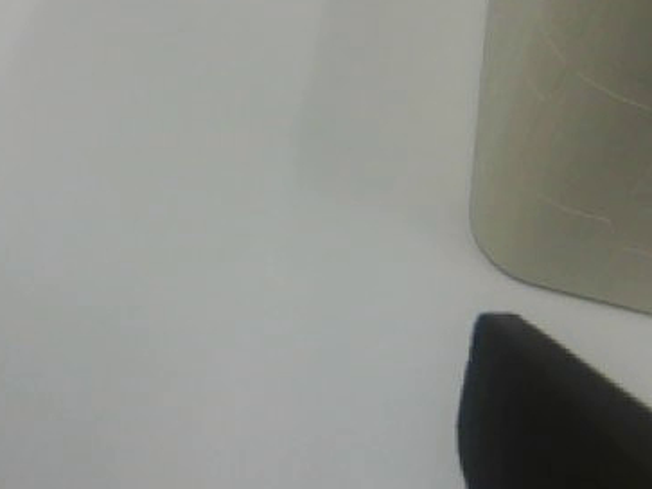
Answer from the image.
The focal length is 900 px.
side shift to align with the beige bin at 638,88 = 15.2cm right
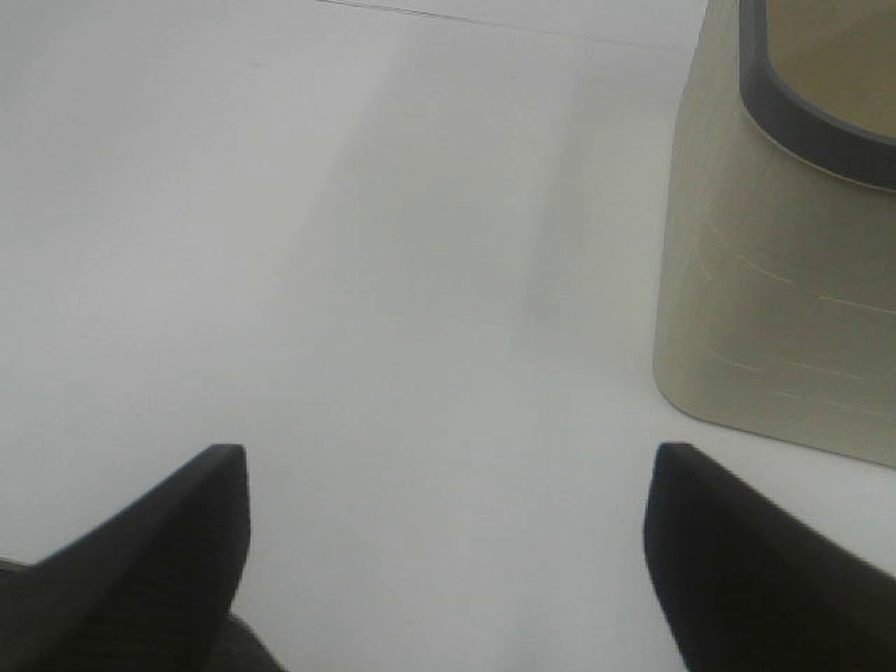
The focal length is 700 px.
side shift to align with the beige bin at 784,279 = 15.4cm right
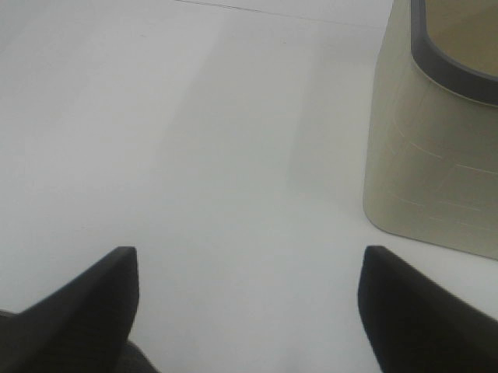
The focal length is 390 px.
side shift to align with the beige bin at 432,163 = 15.4cm right
